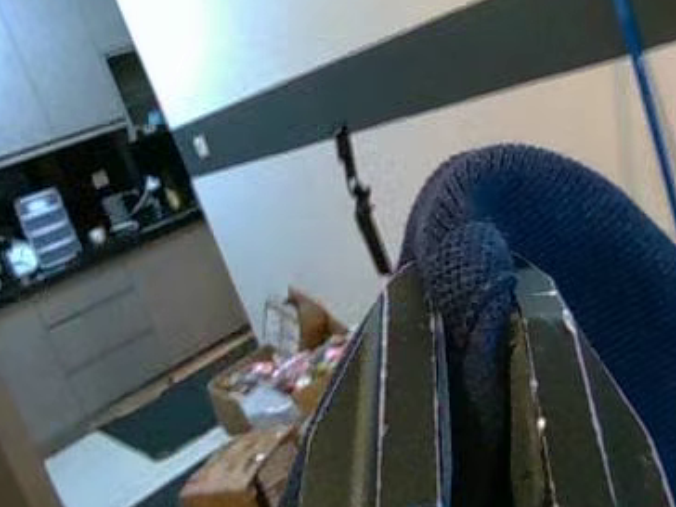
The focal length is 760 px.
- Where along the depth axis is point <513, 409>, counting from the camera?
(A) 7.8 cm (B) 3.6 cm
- A
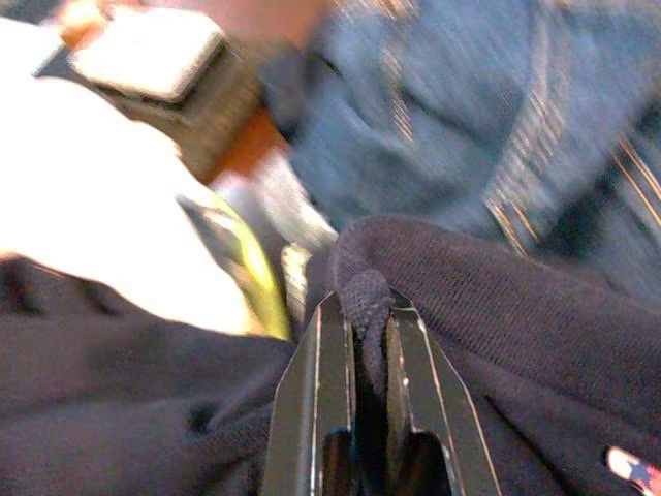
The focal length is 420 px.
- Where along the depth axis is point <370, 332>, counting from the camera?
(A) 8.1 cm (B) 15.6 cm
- A
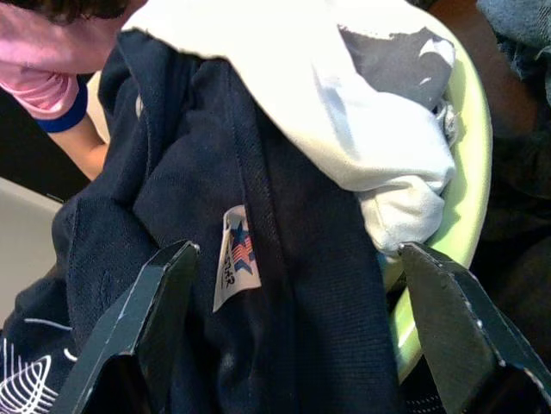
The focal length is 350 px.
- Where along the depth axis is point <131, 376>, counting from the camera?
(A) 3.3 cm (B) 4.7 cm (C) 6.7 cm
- C
